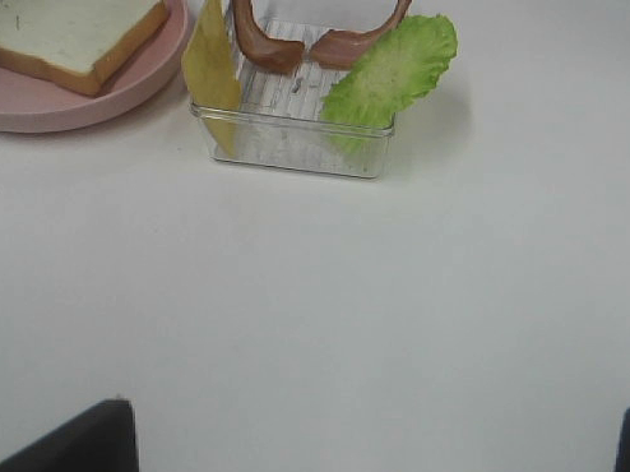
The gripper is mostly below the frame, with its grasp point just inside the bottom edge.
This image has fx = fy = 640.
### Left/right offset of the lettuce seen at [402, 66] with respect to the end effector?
right by 2.1 centimeters

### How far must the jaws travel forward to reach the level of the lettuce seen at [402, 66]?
approximately 34.9 centimeters

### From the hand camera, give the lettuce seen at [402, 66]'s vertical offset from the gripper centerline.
up by 5.5 centimeters

